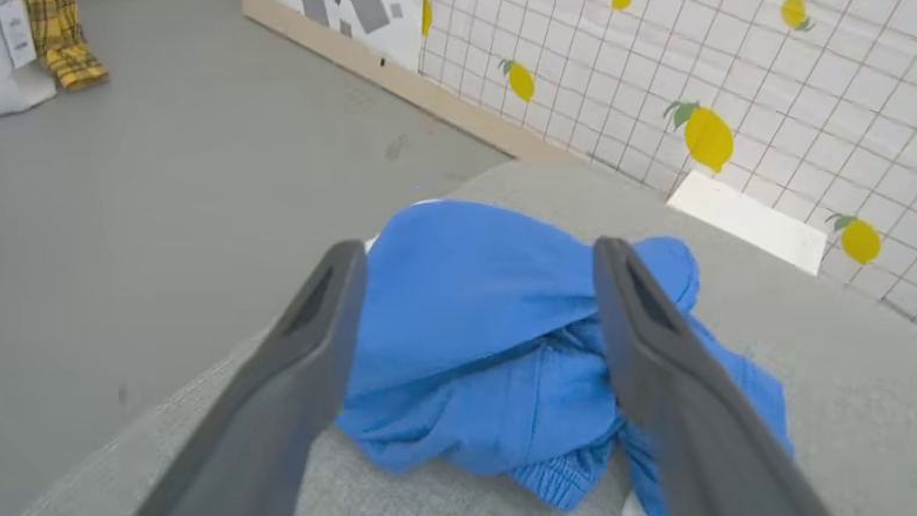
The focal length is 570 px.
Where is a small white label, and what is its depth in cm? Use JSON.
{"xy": [11, 11], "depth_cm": 94.6}
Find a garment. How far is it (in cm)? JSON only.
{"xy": [480, 393], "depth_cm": 23.1}
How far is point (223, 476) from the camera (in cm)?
6.4
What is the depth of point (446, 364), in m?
0.231
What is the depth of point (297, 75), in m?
1.299
